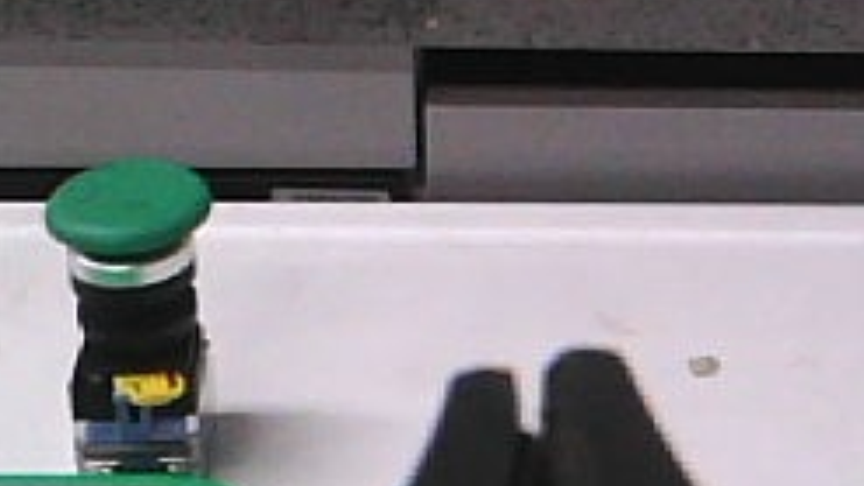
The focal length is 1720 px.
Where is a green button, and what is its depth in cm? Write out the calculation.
Pixel: (131, 208)
Opposite edges: (47, 209), (208, 209)
Size in the image = 208 - 47 = 161 px
Physical size ≈ 3.7 cm
Distance = focal length · physical size / size in the image = 1720 · 3.7 / 161 = 39.5 cm
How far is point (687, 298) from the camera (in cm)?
51.1
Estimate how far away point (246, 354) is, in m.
0.484
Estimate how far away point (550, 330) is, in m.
0.497
